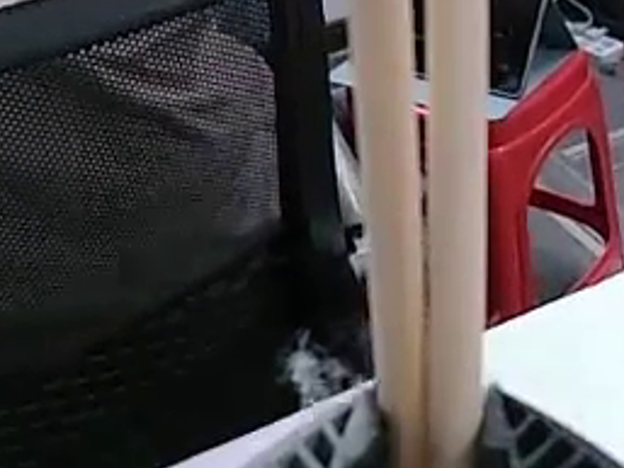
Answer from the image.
<question>between the spot at column 166, row 420 and the spot at column 462, row 411 which is further from camera</question>
<answer>The spot at column 166, row 420 is the more distant one.</answer>
<question>What's the z-distance of the spot at column 125, row 1 from the camera? A rough figure will do.</question>
<answer>The camera is 53 centimeters from the spot at column 125, row 1.</answer>
<question>Depth of the spot at column 40, row 124 from the viewer? A rough figure will do.</question>
<answer>Close to 58 centimeters.</answer>
<question>Estimate how far from the lens the spot at column 535, row 345 is. A rough figure will do.</question>
<answer>It's roughly 50 centimeters from the lens.</answer>
